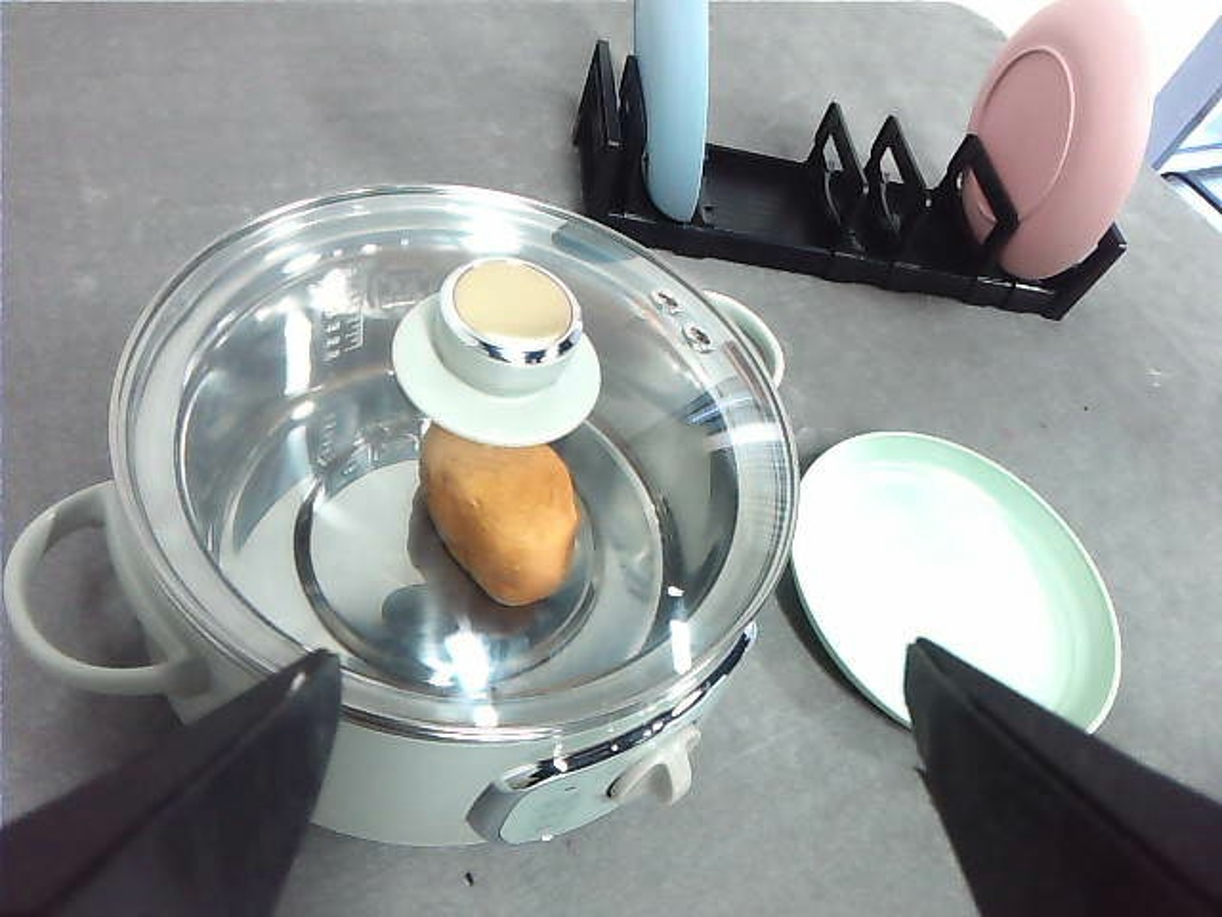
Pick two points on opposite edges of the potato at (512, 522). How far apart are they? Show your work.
Actual span ≈ 6.5 cm
Edges: (428, 506), (574, 534)
Apparent span = √((574 - 428)² + (534 - 506)²) = 149 px
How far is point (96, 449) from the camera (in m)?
0.422
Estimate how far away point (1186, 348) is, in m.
0.752
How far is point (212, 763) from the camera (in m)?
0.091
